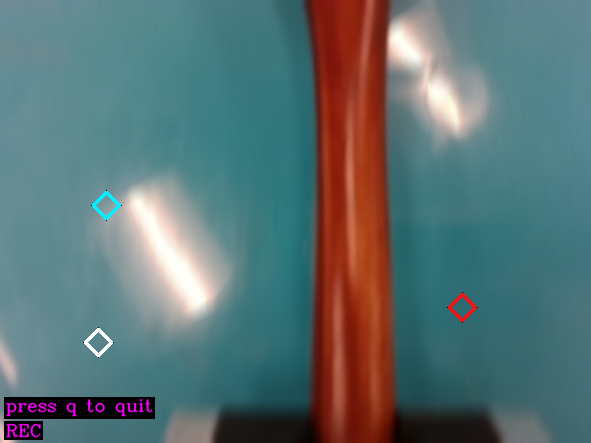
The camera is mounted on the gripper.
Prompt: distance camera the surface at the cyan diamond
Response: 8.2cm

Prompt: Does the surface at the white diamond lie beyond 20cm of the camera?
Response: no

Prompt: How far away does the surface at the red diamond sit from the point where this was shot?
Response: 7.8cm

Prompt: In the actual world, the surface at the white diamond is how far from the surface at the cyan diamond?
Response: 1.9cm

